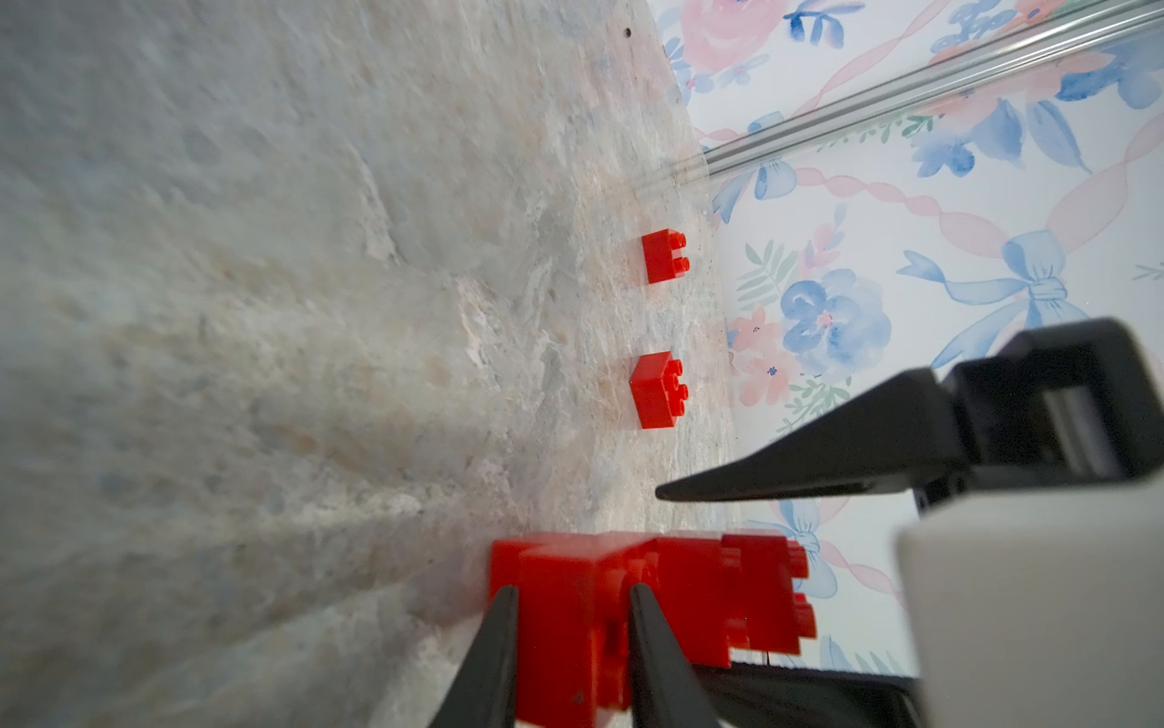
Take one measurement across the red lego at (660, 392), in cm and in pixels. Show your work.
Real size: about 4.2 cm
Endpoints: (651, 354), (669, 427)
Apparent size = sqrt((669 - 651)^2 + (427 - 354)^2) = 75 px
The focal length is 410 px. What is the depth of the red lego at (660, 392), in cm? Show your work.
Depth = focal length * real size / apparent size = 410 * 4.2 / 75 = 23.0 cm
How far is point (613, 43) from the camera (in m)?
0.283
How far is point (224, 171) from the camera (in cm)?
7.1
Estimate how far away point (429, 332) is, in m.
0.107
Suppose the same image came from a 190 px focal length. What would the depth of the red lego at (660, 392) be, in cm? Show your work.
Depth = focal length * real size / apparent size = 190 * 4.2 / 75 = 10.6 cm
